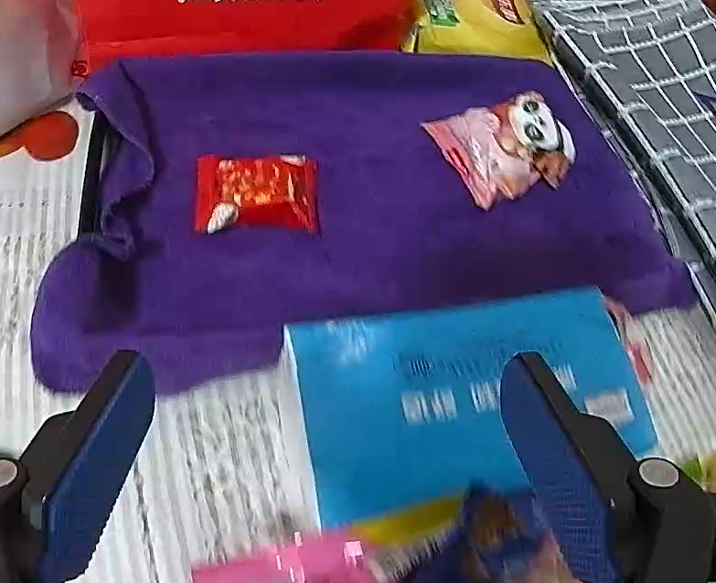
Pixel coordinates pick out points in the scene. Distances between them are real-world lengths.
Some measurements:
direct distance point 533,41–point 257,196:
28.5 centimeters
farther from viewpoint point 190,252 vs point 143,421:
point 190,252
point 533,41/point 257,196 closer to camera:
point 257,196
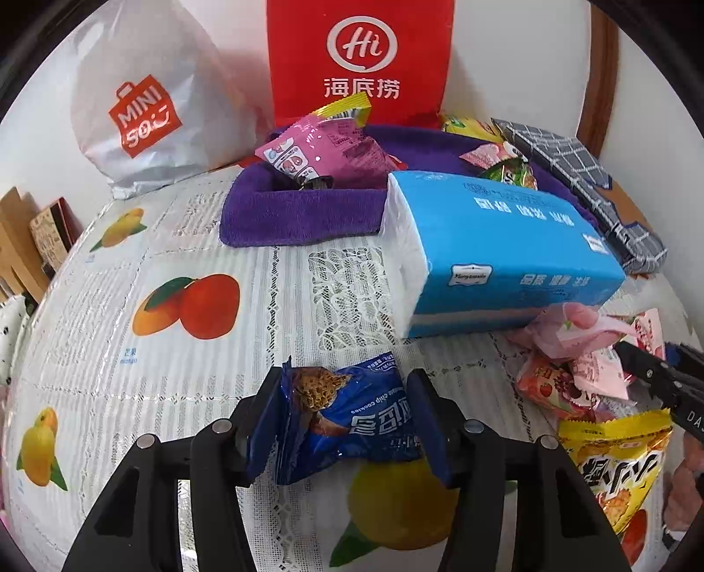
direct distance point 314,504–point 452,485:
5.8 centimeters
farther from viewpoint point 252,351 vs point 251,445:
point 252,351
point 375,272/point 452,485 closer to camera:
point 452,485
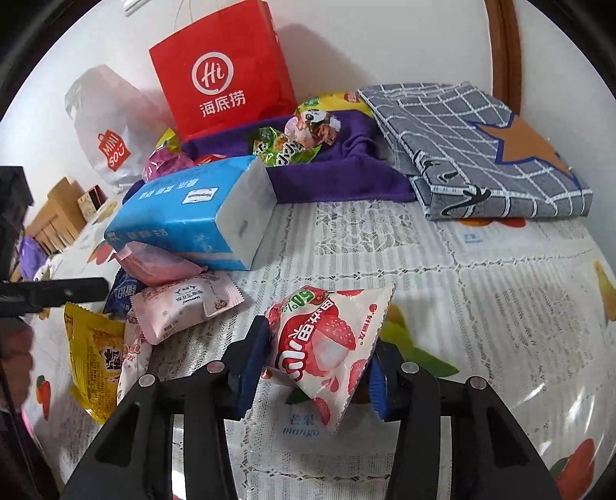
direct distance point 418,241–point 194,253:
16.3 centimeters
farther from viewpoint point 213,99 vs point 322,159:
point 213,99
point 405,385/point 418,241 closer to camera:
point 405,385
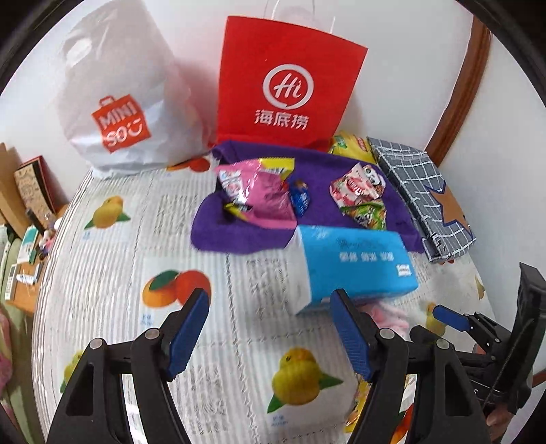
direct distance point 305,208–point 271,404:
26.3 centimeters
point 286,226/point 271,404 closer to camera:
point 271,404
